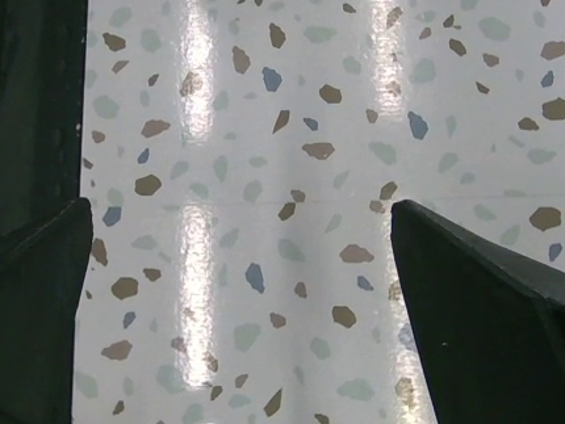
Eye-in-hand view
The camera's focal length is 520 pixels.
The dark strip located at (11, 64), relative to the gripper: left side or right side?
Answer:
left
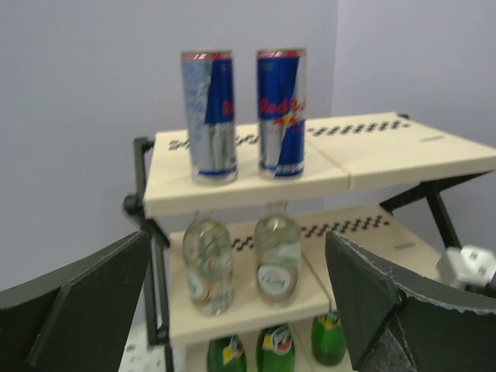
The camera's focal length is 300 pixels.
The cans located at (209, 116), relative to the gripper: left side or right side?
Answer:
left
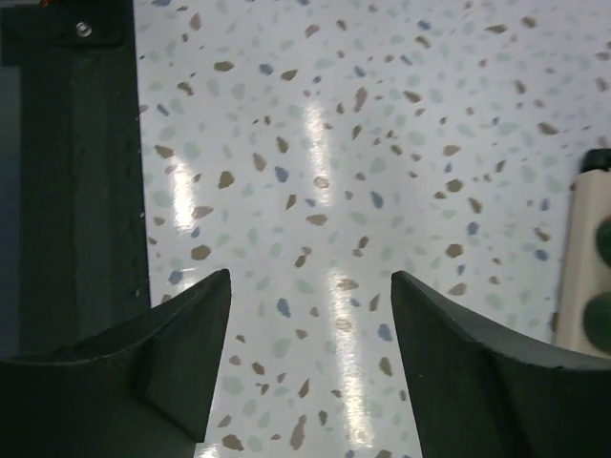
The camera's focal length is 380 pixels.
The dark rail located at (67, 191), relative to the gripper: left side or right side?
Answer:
left
